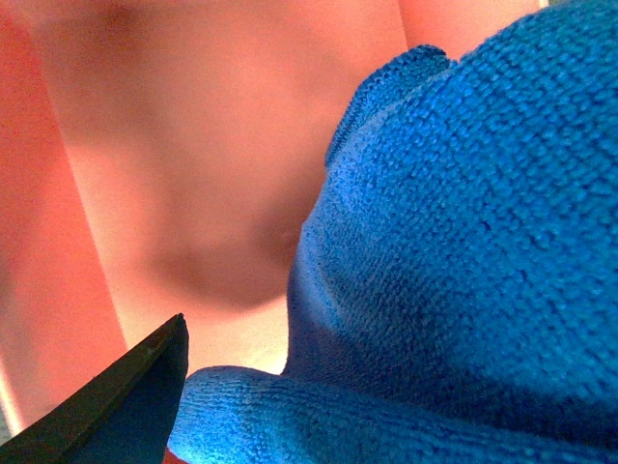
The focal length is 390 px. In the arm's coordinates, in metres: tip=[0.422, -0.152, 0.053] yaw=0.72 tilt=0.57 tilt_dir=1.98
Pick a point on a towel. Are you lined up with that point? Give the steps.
Towel: pixel (463, 241)
Spot straight below the gripper: (339, 322)
Offset right in the image ~ 0.009 m
Offset up in the image ~ 0.021 m
Image right, in the arm's axes = (cos(yaw), sin(yaw)) = (cos(0.72), sin(0.72)) = (0.752, 0.659)
Image up, in the arm's axes = (-sin(yaw), cos(yaw)) = (-0.659, 0.752)
Move = offset right * image right + offset up * image up = 0.009 * (0.752, 0.659) + 0.021 * (-0.659, 0.752) = (-0.007, 0.022) m
New position = tip + move = (0.422, -0.152) + (-0.007, 0.022) = (0.415, -0.130) m
Length of the move = sqrt((-0.007)**2 + 0.022**2) = 0.023 m
Lined up (within 0.02 m)? 0.023 >= 0.02, so no
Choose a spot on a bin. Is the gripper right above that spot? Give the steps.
Bin: pixel (192, 144)
Spot straight below the gripper: (339, 322)
Offset right in the image ~ -0.052 m
Offset up in the image ~ 0.077 m
Image right, in the arm's axes = (cos(yaw), sin(yaw)) = (cos(0.72), sin(0.72)) = (0.752, 0.659)
Image up, in the arm's axes = (-sin(yaw), cos(yaw)) = (-0.659, 0.752)
Move = offset right * image right + offset up * image up = -0.052 * (0.752, 0.659) + 0.077 * (-0.659, 0.752) = (-0.090, 0.024) m
New position = tip + move = (0.422, -0.152) + (-0.090, 0.024) = (0.332, -0.128) m
Length of the move = sqrt((-0.090)**2 + 0.024**2) = 0.093 m
Lined up (within 0.02 m)? 0.093 >= 0.02, so no
